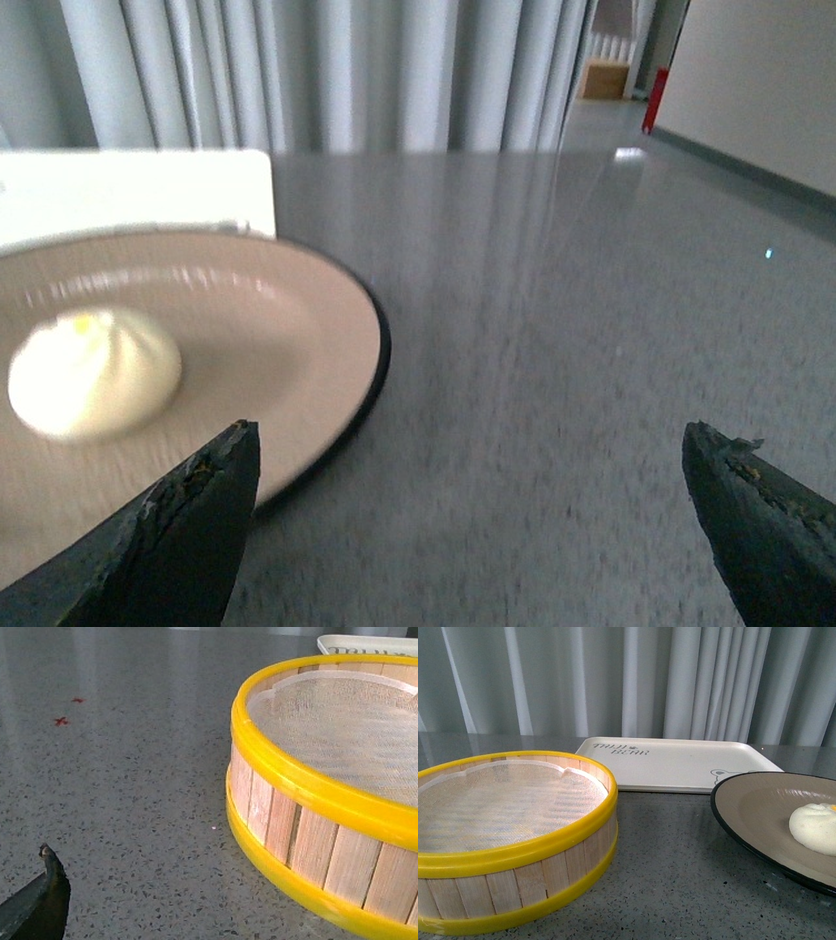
**Question:** Say whether the steamer basket at x=359, y=837 is located less than 4 inches from the camera that shot this.
**Answer:** No

**Question:** Camera distance of the spot at pixel x=230, y=640? In inches, please.
**Answer:** 25.4 inches

**Question:** how far between the steamer basket at x=359, y=837 and the spot at pixel x=60, y=738
In inches, please.
**Answer:** 10.0 inches

**Question:** Estimate the camera's range to the spot at pixel x=244, y=919. In inches, please.
**Answer:** 7.9 inches

**Question:** What distance separates the spot at pixel x=309, y=934 from the camera? In inches, please.
**Answer:** 7.6 inches

